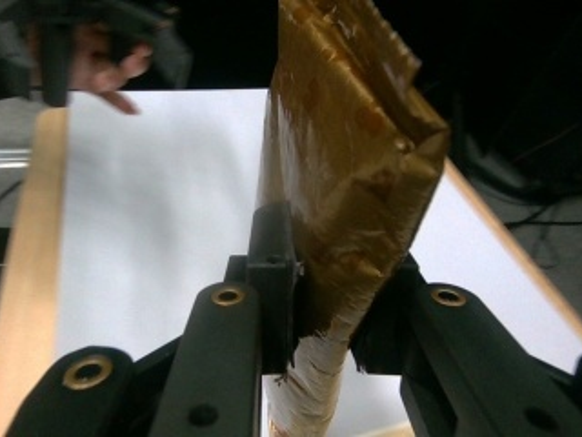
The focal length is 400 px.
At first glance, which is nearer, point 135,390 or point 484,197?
point 135,390

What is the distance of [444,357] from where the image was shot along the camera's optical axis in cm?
6.1

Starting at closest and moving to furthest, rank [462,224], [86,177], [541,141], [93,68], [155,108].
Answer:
[93,68] < [86,177] < [462,224] < [155,108] < [541,141]

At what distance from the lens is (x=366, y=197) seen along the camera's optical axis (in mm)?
62

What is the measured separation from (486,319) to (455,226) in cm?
46.8

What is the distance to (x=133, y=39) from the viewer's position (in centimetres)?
27.7

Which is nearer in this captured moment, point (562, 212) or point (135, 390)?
point (135, 390)

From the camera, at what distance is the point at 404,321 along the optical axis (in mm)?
79

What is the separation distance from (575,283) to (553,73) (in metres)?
0.72

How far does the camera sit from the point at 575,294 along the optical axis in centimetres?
132.9

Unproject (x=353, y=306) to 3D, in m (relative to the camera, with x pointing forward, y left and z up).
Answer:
(0.075, -0.012, -0.017)

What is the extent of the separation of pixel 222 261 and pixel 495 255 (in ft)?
1.06

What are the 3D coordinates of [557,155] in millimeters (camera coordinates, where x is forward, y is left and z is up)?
(1451, -958, 226)

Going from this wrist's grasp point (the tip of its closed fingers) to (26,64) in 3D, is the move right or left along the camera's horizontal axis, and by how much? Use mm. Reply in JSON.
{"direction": "left", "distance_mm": 141}

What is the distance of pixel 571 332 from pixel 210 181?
1.416ft

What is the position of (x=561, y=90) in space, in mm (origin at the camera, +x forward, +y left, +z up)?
(1389, -929, 443)

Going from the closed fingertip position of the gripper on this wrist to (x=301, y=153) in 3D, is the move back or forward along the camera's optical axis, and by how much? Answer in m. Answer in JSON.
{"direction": "back", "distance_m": 0.029}

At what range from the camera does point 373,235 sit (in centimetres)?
6.5

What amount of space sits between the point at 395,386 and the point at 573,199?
172.7 cm

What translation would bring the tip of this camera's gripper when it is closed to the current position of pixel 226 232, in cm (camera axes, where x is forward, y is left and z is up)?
(32.3, 7.6, -0.9)

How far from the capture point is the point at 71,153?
479 mm

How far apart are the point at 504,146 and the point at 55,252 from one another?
165.5 cm

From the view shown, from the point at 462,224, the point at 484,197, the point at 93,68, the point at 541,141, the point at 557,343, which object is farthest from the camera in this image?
the point at 484,197

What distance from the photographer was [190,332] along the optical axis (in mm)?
63

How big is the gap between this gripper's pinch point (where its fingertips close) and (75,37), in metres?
0.28

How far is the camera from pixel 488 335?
0.06 metres

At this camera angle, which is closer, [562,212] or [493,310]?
[493,310]
